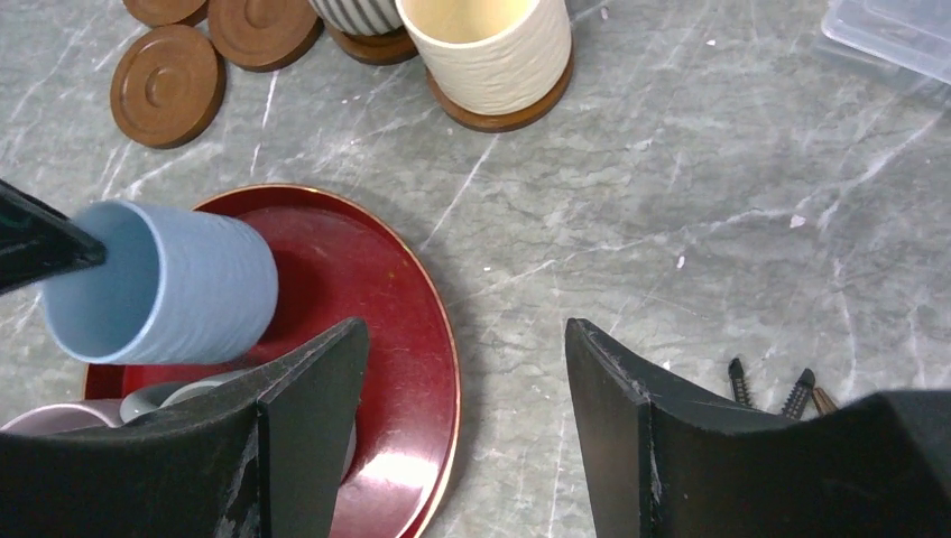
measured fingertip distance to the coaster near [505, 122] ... 22.9 cm.
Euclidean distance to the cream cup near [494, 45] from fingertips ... 18.2 cm.
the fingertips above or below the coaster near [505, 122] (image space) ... Below.
